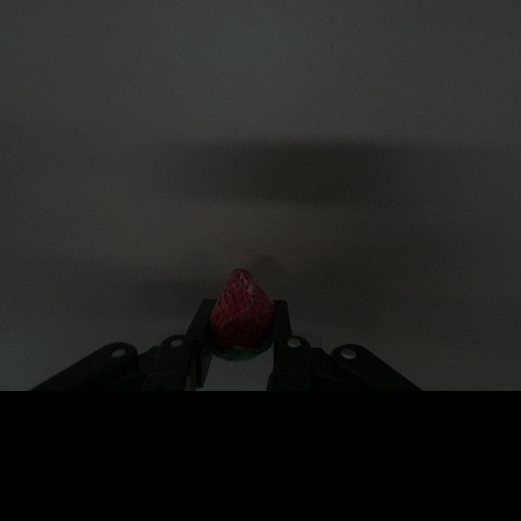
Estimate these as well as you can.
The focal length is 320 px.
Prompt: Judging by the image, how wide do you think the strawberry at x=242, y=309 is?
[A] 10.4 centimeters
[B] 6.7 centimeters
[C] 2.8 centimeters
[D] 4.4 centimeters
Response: C

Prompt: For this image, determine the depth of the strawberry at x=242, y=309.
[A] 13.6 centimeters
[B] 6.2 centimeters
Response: A

